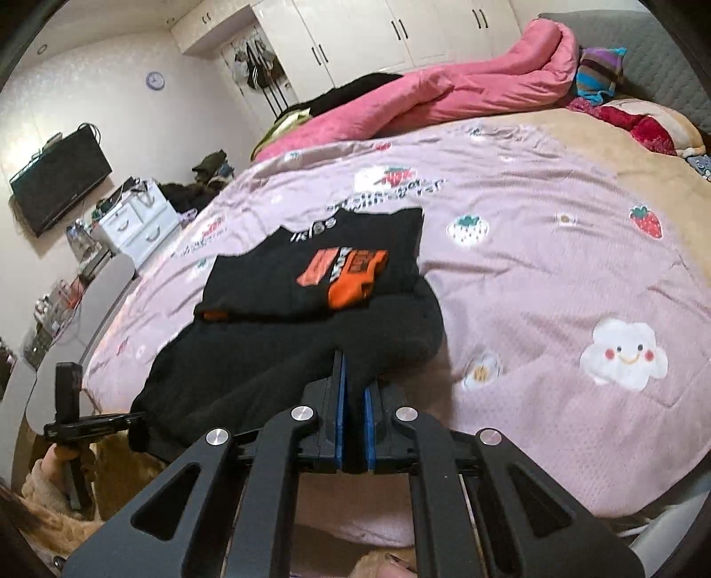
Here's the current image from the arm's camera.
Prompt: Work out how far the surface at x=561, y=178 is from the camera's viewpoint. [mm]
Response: 329 mm

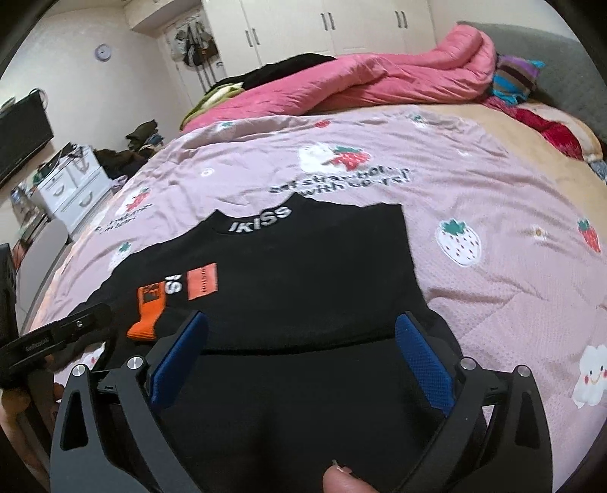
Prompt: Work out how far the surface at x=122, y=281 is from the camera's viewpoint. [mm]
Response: 292 mm

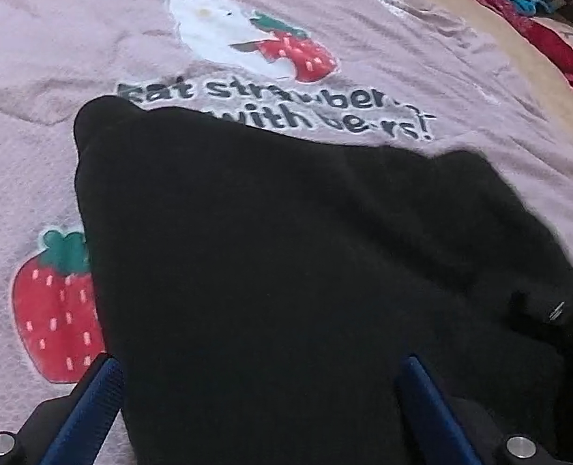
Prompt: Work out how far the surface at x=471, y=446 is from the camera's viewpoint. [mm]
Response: 77 mm

